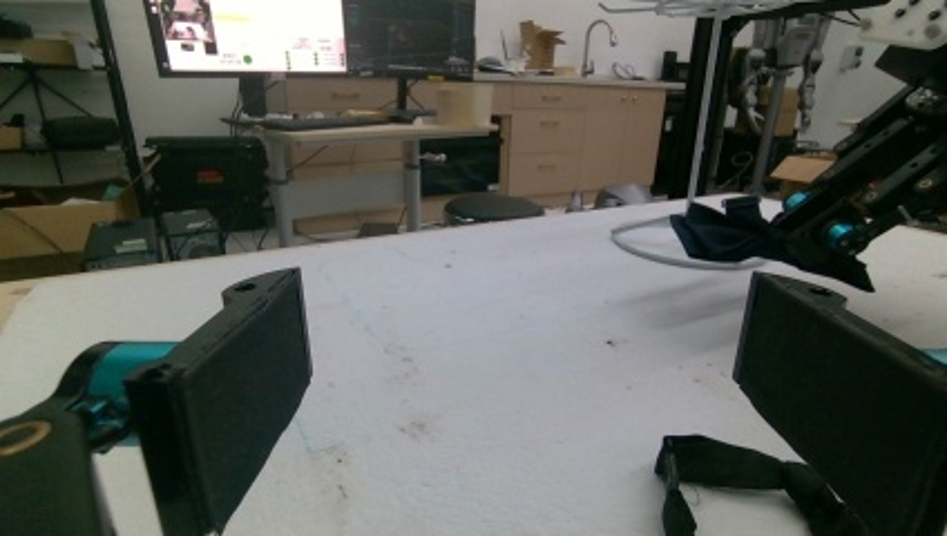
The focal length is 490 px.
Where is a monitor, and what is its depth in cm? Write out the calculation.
Pixel: (217, 39)
Endpoints: (152, 37), (345, 37)
Size in pixels = 345 − 152 = 193 px
Real size ≈ 59.0 cm
Depth = focal length × real size / size in pixels = 490 × 59.0 / 193 = 149.8 cm
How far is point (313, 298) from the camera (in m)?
0.327
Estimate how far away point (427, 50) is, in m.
1.901
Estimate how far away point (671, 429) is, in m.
0.207
